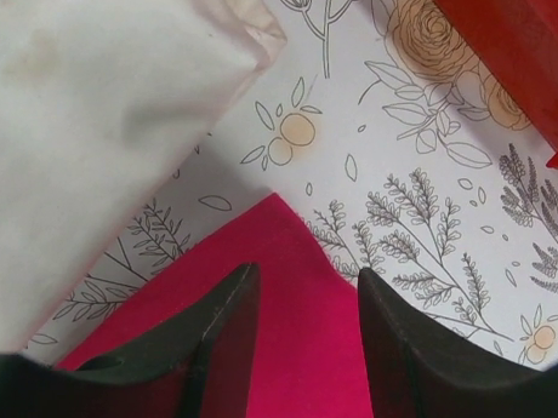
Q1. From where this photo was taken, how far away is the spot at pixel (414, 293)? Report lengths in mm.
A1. 185

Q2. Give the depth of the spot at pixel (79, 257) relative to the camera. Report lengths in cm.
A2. 13.0

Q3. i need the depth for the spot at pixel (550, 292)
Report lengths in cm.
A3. 19.4

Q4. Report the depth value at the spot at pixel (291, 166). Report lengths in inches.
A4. 6.8

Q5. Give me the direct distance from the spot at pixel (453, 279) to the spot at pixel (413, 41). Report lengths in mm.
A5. 93

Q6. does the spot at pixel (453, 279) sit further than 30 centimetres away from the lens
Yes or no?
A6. No.

